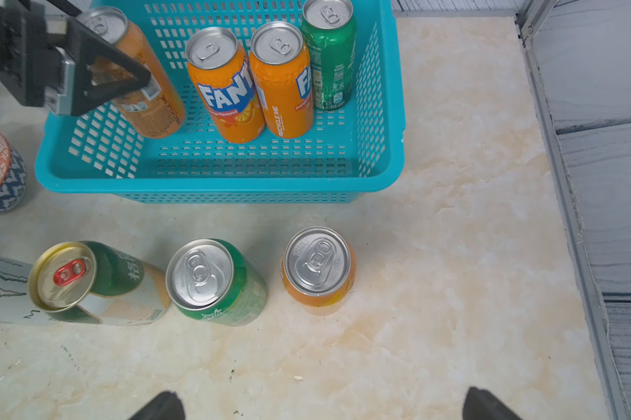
Prompt: A point further along the ray from the green-and-cream can located at x=90, y=284 past the green can located at x=328, y=22 lies on which side of the green can located at x=328, y=22, right or left? Format: JSON
Response: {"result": "right"}

Prompt: Which way, left or right in the camera's view, would the green-and-cream can located at x=90, y=284 move if kicked on the side turned toward the green can located at x=328, y=22? Format: JSON
Response: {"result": "left"}

